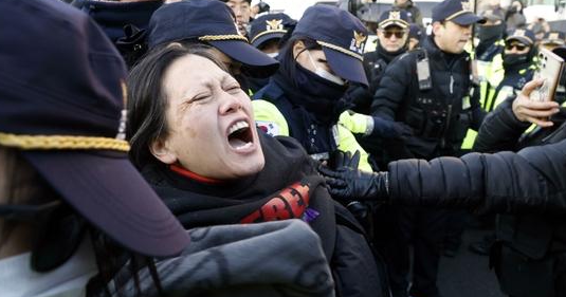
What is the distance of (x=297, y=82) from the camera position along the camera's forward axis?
223 centimetres

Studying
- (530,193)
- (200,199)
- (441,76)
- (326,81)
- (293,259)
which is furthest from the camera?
(441,76)

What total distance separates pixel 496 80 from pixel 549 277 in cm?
457

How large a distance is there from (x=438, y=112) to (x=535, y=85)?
164 centimetres

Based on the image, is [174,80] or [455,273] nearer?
[174,80]

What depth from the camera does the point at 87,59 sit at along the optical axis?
66 centimetres

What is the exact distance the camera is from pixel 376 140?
3.91m

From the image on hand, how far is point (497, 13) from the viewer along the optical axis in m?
10.6

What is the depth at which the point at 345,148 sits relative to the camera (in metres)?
2.38

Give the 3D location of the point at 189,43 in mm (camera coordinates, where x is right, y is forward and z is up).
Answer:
(-297, 1660, 334)

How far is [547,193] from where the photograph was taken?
1.80 m

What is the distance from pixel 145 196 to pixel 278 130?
4.16 feet

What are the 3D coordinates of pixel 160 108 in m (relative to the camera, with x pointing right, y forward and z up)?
(-0.31, 1.29, 0.10)

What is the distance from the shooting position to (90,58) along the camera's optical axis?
67 cm

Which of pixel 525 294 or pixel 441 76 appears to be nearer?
pixel 525 294

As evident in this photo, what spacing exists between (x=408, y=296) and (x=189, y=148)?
308 cm

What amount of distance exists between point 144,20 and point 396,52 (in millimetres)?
3794

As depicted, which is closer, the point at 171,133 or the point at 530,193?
the point at 171,133

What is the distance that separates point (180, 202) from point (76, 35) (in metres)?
0.57

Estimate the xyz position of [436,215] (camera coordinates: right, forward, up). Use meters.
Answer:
(1.13, 3.82, -0.49)

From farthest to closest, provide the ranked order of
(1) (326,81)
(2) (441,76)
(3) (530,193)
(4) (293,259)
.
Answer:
(2) (441,76)
(1) (326,81)
(3) (530,193)
(4) (293,259)

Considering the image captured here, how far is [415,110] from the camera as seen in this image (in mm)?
4063

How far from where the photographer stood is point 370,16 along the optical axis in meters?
7.56
